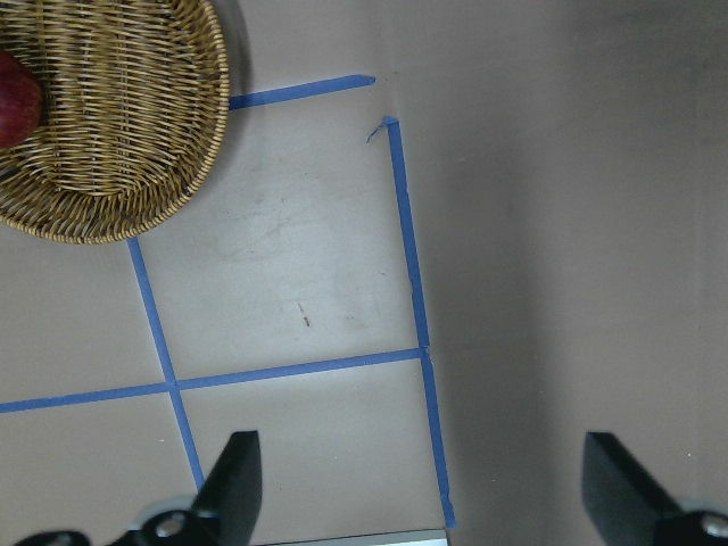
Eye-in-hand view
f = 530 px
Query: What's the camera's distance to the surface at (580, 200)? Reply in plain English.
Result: The scene depth at the surface at (580, 200) is 43.2 centimetres.
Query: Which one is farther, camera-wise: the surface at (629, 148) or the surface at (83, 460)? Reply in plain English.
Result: Comparing the surface at (83, 460) and the surface at (629, 148), the more distant object is the surface at (83, 460).
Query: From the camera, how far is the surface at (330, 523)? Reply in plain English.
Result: Along the camera's viewing axis, the surface at (330, 523) is 52.1 centimetres out.
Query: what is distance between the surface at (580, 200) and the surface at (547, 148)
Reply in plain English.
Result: In the real scene, the surface at (580, 200) and the surface at (547, 148) are separated by 5.2 centimetres, point to point.
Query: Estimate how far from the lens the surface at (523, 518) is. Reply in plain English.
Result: The picture puts the surface at (523, 518) at a depth of 51.1 centimetres.
